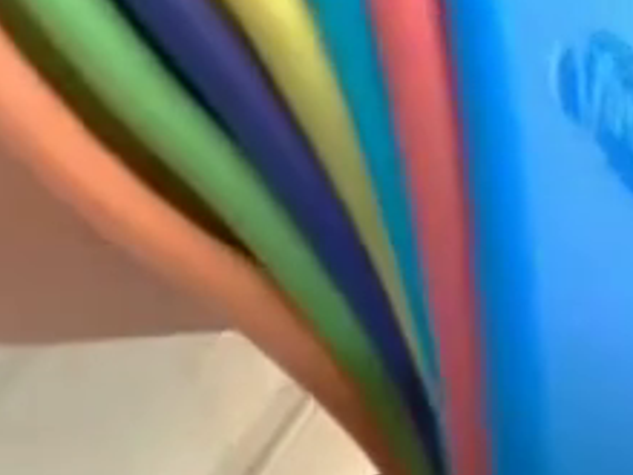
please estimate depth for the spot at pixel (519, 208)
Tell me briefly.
Approximately 0.06 m.
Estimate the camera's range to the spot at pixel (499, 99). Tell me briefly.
0.06 m or so.
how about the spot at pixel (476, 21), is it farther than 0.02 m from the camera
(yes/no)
yes
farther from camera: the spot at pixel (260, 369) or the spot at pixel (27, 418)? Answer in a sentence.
It would be the spot at pixel (260, 369).
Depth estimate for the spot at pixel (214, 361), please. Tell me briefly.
Maybe 0.17 m.
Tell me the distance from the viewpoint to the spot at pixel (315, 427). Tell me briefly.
Looks like 0.19 m.
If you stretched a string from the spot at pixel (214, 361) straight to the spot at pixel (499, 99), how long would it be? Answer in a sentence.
It comes to 0.12 m.
